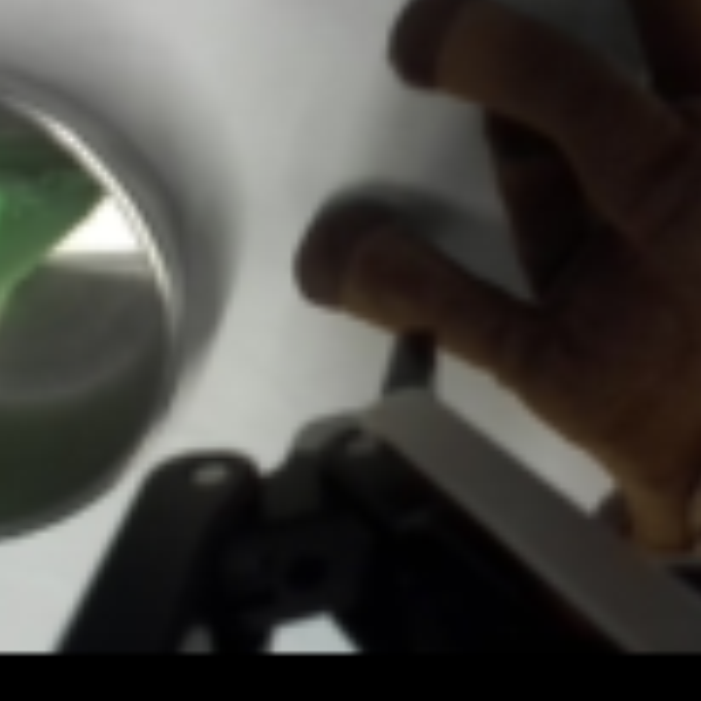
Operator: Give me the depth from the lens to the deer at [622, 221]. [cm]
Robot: Approx. 19.1 cm.
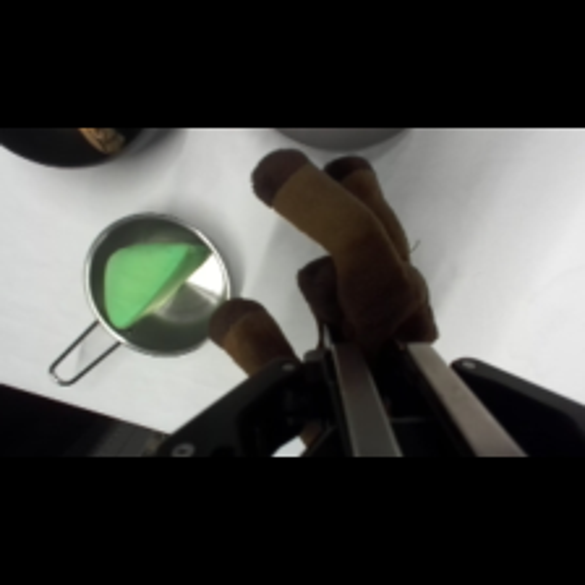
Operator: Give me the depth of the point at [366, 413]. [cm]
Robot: Approx. 8.2 cm.
